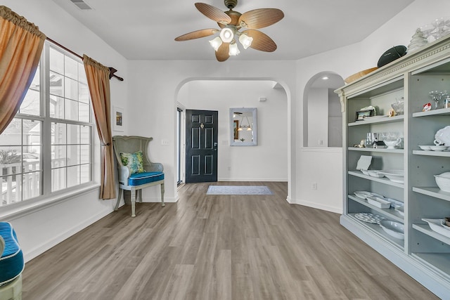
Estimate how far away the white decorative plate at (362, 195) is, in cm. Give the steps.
Edge pixels: (354, 192), (371, 195)
True span: about 23.1 cm
Span in pixels = sqrt((371 - 354)^2 + (195 - 192)^2) = 17 px
Focal length: about 210 px
Depth = focal length * true span / span in pixels = 210 * 23.1 / 17 = 285.4 cm
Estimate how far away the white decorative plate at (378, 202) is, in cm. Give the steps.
Edge pixels: (366, 197), (390, 207)
True span: about 28.3 cm
Span in pixels = sqrt((390 - 366)^2 + (207 - 197)^2) = 26 px
Depth = focal length * true span / span in pixels = 210 * 28.3 / 26 = 228.6 cm
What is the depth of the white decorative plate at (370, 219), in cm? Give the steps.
Edge pixels: (353, 214), (381, 220)
True span: about 35.9 cm
Span in pixels = sqrt((381 - 353)^2 + (220 - 214)^2) = 29 px
Depth = focal length * true span / span in pixels = 210 * 35.9 / 29 = 260.0 cm
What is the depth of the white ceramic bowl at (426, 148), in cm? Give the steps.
Edge pixels: (418, 145), (432, 146)
True span: about 11.6 cm
Span in pixels = sqrt((432 - 418)^2 + (146 - 145)^2) = 14 px
Depth = focal length * true span / span in pixels = 210 * 11.6 / 14 = 174.0 cm
